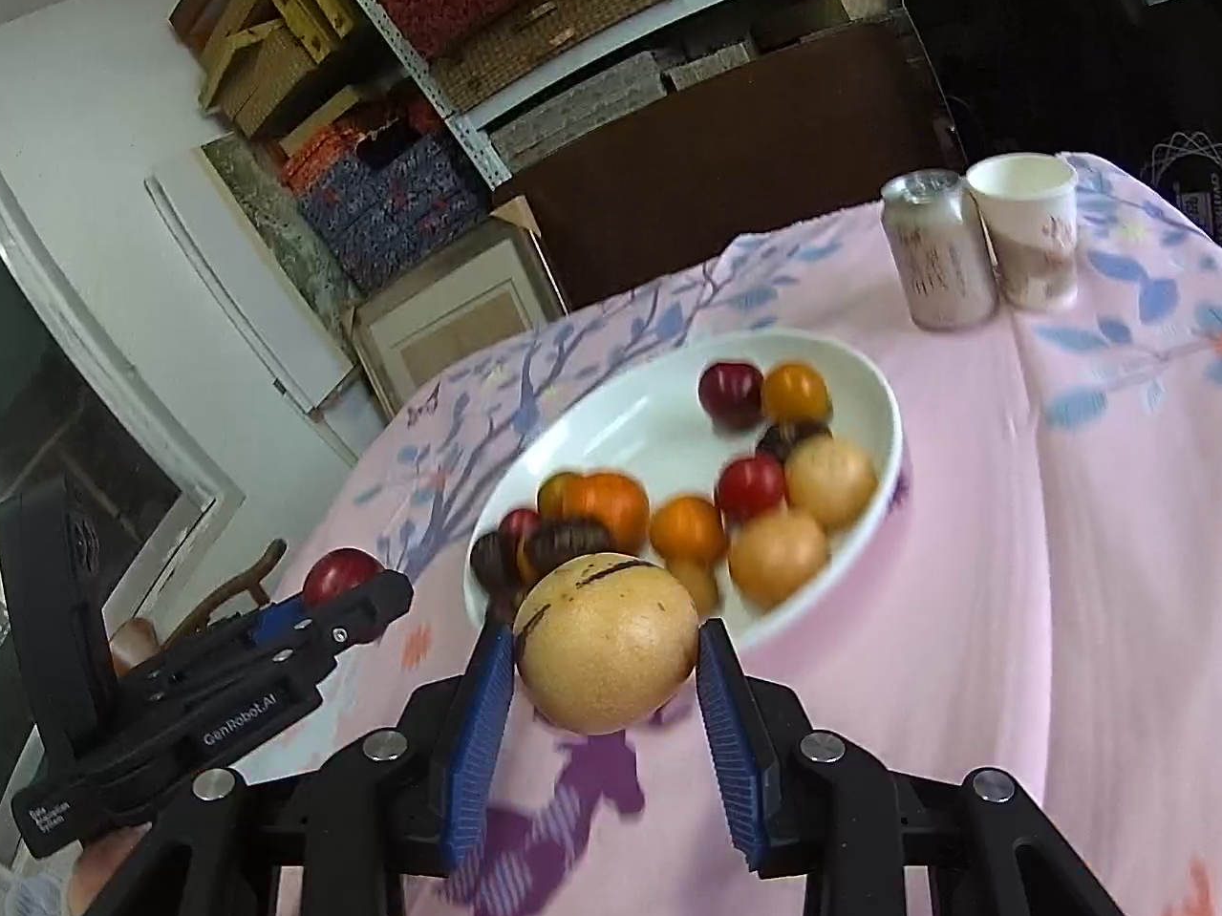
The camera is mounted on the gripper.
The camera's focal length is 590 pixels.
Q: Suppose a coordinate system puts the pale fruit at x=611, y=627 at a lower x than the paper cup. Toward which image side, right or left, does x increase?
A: right
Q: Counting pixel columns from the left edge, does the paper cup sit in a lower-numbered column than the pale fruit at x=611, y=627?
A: no
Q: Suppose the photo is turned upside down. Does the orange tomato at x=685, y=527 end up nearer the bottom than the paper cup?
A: no
